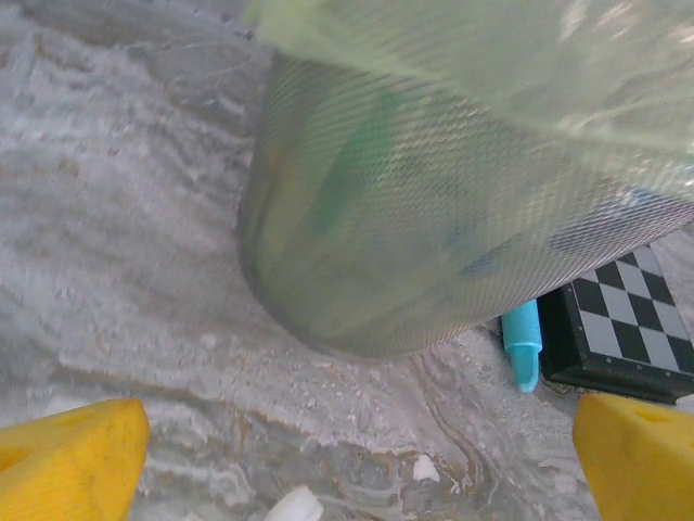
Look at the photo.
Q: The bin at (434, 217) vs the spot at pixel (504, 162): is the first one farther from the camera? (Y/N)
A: Y
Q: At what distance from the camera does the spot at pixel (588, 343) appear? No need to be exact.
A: 15 in
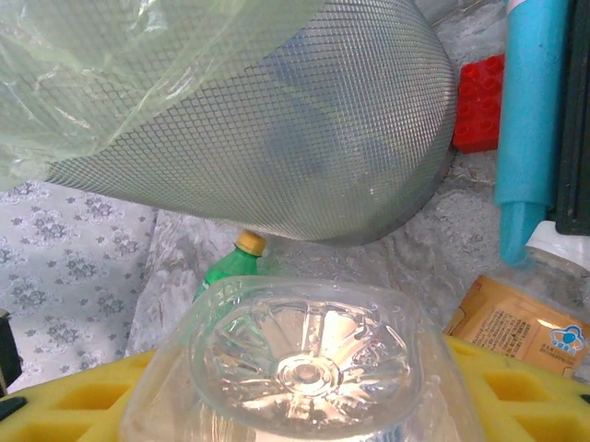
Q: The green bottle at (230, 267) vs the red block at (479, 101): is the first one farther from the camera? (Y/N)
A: Y
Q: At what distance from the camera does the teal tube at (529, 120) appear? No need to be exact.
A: 8 in
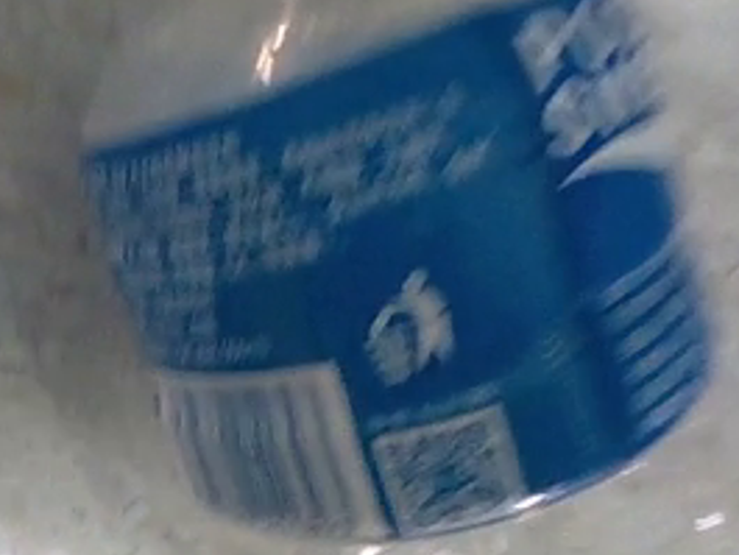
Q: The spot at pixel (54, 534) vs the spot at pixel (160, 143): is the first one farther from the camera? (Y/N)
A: Y
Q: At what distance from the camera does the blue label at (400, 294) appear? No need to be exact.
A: 4 in
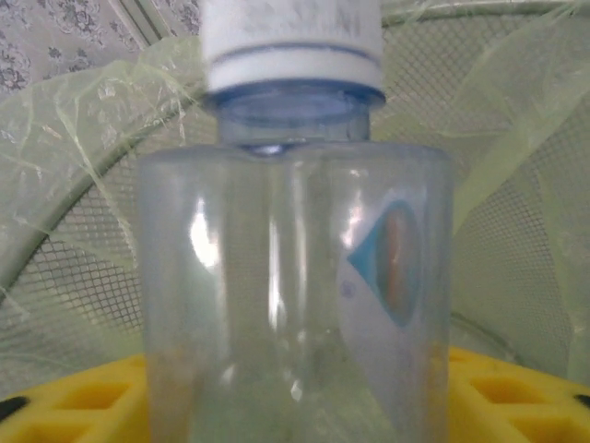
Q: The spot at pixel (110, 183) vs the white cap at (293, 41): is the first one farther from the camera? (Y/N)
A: Y
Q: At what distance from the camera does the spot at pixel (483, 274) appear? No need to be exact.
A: 8 in
